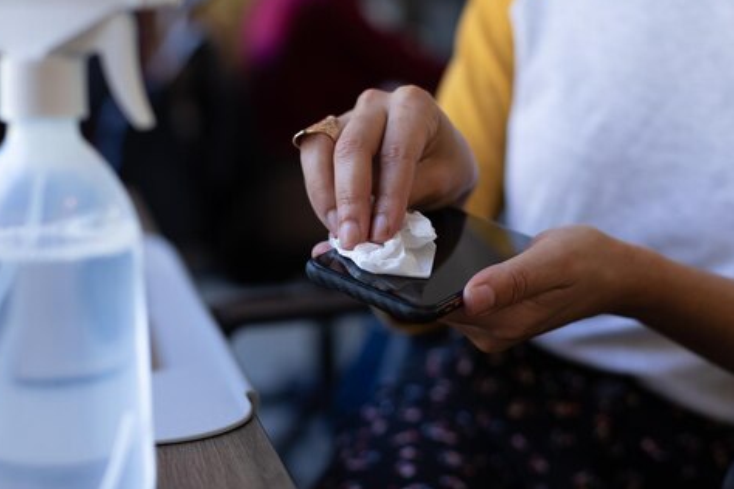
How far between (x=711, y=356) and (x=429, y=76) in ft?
5.73

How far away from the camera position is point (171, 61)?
2.58 m

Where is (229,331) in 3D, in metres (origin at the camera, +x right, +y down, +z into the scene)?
(-0.13, 0.08, 0.84)

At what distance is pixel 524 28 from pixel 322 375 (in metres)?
0.47

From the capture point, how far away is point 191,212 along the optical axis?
2.82m

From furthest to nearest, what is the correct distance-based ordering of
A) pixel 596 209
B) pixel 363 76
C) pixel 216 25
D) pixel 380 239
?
pixel 216 25
pixel 363 76
pixel 596 209
pixel 380 239

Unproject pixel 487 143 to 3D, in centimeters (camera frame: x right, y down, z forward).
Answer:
(11, -10, 88)

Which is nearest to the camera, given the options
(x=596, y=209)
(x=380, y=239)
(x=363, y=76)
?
(x=380, y=239)

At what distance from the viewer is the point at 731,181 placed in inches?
29.6

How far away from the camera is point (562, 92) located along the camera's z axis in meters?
0.82

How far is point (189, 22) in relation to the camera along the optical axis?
2.79 metres

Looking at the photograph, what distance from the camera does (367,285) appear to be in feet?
1.48

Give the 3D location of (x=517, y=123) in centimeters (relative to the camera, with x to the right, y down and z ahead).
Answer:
(14, -11, 85)

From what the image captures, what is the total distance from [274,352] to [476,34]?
165 cm

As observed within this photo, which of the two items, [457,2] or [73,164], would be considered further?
[457,2]

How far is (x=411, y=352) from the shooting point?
3.12 feet

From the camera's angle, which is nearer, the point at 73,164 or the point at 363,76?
the point at 73,164

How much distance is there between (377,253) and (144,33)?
130 inches

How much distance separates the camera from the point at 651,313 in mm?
628

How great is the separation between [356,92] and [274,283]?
53 cm

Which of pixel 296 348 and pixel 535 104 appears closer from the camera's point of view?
pixel 535 104

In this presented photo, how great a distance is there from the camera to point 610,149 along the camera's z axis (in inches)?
31.4

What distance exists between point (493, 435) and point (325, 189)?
14.2 inches
